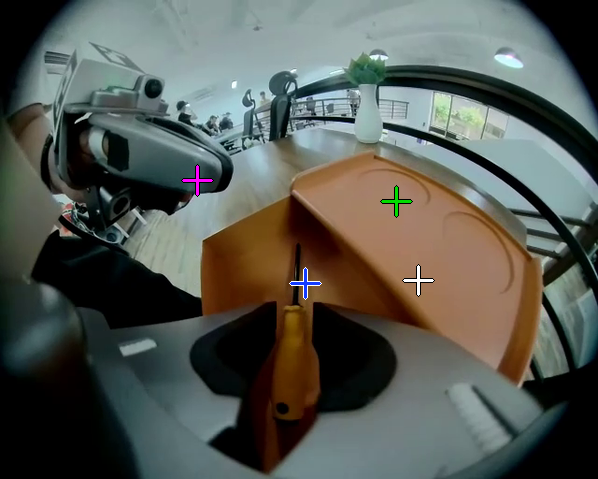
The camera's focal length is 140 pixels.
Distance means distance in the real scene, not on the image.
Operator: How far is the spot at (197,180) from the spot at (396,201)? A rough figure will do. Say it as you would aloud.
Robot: sixteen centimetres
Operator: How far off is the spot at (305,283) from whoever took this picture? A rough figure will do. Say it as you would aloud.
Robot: fifteen centimetres
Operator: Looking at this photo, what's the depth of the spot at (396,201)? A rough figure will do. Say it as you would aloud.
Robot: twelve centimetres
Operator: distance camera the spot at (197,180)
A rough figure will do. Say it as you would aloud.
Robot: seven centimetres
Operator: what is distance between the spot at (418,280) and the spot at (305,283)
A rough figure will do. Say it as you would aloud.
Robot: ten centimetres
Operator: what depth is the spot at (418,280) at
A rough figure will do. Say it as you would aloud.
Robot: seven centimetres
